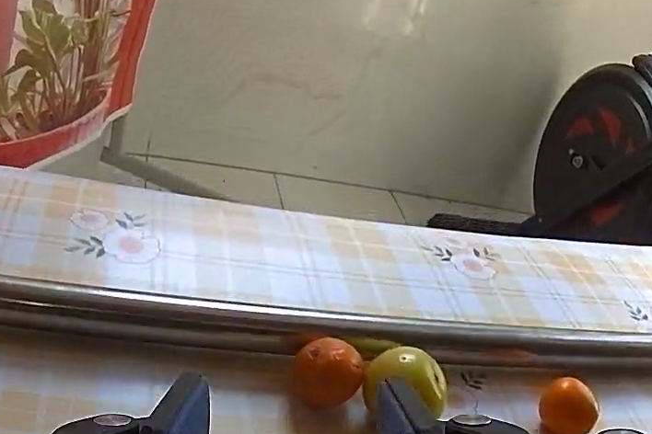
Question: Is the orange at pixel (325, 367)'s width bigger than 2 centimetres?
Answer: Yes.

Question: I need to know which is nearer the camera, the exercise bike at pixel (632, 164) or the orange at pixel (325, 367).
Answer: The orange.

